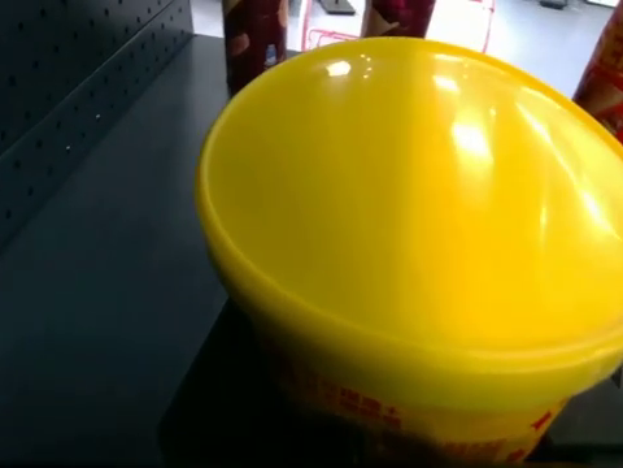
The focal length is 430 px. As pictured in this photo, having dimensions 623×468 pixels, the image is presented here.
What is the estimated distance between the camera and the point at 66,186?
372mm

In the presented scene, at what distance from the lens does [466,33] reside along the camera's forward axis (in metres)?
0.949

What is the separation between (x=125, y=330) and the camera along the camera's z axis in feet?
0.908

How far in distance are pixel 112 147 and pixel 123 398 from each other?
9.98 inches

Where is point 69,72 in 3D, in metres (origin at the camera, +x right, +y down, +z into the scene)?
(-0.201, -0.134, 0.370)

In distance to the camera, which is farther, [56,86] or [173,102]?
[173,102]

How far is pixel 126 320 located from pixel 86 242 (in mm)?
84

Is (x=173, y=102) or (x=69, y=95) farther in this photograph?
(x=173, y=102)

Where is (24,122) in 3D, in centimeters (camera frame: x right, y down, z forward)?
(-21.0, -8.1, 32.8)

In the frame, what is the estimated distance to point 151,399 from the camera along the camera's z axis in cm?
24.7

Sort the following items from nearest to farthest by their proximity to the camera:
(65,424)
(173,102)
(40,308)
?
(65,424) < (40,308) < (173,102)

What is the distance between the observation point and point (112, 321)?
0.924 ft

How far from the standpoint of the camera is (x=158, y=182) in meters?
0.378

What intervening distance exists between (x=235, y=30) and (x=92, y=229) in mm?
235

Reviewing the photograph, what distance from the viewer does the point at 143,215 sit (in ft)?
1.150

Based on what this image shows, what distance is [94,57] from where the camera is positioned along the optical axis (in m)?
0.401

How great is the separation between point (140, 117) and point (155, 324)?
0.844 feet

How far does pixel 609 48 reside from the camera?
1.048 ft

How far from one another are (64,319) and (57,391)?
0.050 m

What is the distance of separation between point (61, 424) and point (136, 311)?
0.075 meters

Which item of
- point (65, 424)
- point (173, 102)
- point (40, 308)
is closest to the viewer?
point (65, 424)

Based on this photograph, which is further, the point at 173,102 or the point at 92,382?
the point at 173,102

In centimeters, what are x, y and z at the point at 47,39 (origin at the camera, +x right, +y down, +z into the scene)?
(-20.1, -14.9, 34.2)
